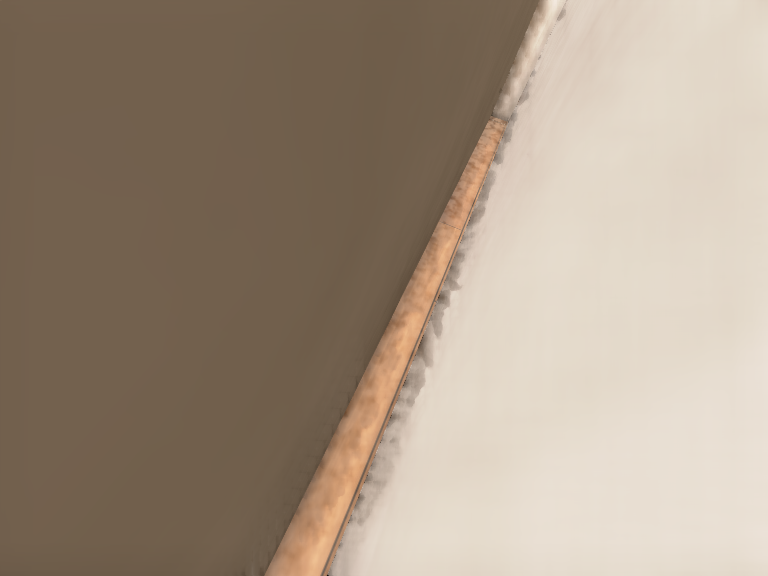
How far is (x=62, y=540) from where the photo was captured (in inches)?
2.99

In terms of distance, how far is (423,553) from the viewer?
0.539 ft

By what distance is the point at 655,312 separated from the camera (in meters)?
0.08

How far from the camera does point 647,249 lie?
0.309 ft

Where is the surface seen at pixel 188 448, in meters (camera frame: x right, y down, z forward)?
(-0.078, 0.064, 0.115)

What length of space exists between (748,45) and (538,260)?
0.12 metres

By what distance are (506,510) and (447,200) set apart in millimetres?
1221

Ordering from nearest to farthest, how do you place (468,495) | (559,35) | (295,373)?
(468,495)
(295,373)
(559,35)

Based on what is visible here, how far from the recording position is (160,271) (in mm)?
70

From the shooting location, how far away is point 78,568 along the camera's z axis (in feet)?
0.28

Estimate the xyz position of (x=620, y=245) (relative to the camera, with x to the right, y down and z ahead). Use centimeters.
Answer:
(9.0, -1.6, 10.9)

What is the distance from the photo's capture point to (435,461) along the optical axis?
0.22 m

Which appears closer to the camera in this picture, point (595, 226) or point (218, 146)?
point (218, 146)

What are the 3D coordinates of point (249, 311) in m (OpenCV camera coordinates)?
(-0.054, 0.009, 0.115)

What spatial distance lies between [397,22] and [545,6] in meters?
2.03

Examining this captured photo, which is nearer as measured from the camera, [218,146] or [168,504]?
[218,146]

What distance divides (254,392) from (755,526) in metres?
0.17

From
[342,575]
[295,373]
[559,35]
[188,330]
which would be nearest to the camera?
[188,330]

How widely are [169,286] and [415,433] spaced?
0.33m

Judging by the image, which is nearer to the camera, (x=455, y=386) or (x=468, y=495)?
(x=468, y=495)

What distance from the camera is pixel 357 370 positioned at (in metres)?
0.64

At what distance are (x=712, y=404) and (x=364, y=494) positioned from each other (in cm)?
67.6

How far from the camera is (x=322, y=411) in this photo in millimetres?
408
